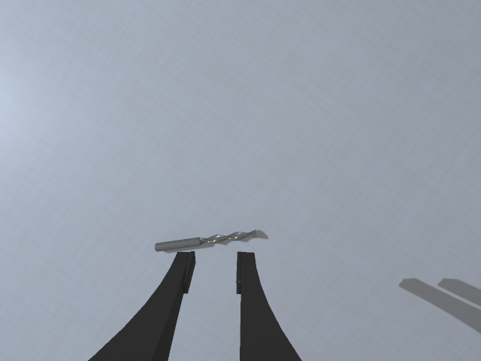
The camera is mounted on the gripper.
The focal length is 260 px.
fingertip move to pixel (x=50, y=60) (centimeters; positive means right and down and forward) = (-10.8, -7.0, 9.5)
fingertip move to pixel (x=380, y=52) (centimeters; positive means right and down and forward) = (9.0, -7.4, 9.3)
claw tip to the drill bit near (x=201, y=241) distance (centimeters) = 6.1
